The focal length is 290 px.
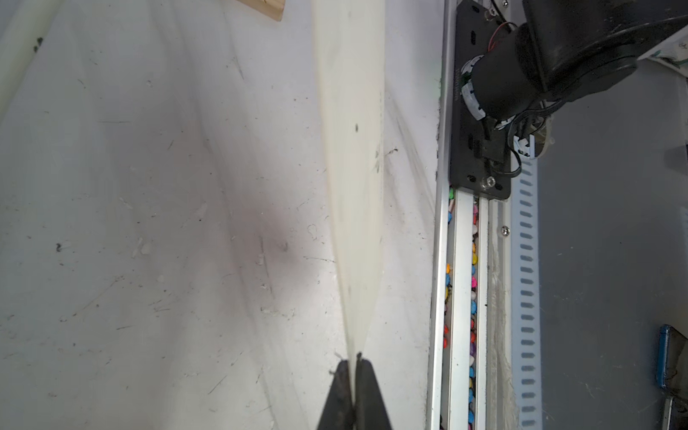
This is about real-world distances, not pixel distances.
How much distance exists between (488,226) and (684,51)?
554 mm

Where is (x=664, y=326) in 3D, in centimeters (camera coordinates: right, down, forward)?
(41.9, 13.5, 35.3)

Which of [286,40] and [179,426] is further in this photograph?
[286,40]

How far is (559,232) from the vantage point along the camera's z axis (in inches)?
12.37

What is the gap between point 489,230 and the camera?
280 millimetres

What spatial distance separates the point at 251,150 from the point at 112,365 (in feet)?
0.459

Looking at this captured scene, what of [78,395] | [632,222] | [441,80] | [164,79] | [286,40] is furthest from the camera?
[632,222]

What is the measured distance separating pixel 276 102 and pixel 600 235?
1.321ft

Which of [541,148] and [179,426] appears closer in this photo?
[179,426]

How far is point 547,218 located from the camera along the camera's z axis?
0.310m

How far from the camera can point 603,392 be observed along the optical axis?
0.302 metres

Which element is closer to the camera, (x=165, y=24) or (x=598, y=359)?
(x=165, y=24)

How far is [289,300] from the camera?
0.198 metres

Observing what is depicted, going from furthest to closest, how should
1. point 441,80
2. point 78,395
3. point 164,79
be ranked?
point 441,80, point 164,79, point 78,395

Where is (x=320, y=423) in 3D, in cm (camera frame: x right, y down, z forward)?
(-0.5, 4.7, 6.9)

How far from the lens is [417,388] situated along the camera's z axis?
0.226 m

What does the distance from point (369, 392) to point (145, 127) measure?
0.638 feet

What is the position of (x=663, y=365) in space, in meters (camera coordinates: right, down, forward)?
(0.400, 0.176, 0.338)

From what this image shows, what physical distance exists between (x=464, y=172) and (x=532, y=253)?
118 millimetres

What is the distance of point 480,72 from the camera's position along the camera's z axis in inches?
10.02

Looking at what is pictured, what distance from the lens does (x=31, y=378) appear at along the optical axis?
15.2 cm

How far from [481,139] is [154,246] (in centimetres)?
28.0

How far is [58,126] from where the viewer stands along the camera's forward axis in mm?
170
